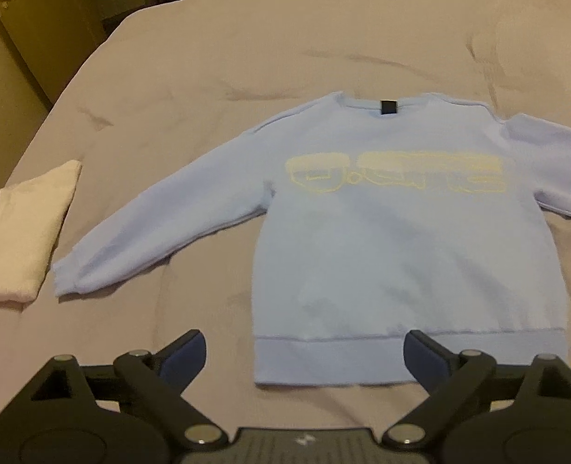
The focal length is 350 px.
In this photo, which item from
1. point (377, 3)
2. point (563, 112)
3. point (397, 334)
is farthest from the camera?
point (377, 3)

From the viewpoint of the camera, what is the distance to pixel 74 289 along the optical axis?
48.6cm

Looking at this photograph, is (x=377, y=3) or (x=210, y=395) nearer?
(x=210, y=395)

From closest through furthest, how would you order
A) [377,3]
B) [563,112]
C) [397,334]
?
[397,334]
[563,112]
[377,3]

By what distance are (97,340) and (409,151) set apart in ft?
1.95

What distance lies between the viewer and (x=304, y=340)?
15.76 inches

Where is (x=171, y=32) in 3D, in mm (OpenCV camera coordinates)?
(-388, -667, 966)

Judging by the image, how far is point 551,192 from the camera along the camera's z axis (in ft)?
1.50

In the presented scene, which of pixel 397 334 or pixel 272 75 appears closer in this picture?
pixel 397 334

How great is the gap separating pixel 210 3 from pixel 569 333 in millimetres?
1395

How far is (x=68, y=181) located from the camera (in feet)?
2.09

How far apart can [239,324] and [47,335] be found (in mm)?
357

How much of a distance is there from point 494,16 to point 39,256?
1311 mm

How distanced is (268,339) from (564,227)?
1.656 ft

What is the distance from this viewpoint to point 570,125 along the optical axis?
531mm

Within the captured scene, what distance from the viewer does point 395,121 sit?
1.948 ft

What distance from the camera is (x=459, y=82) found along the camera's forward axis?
64.1 centimetres

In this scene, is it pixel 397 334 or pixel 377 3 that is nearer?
pixel 397 334

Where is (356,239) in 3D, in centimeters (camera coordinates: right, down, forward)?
(9.9, 1.0, 47.4)

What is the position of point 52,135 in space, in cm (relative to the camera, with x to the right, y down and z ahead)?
(-66.8, -28.4, 79.4)

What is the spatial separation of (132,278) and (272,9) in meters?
0.90

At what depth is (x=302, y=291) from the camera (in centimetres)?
43.5

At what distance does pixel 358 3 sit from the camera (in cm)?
88.6
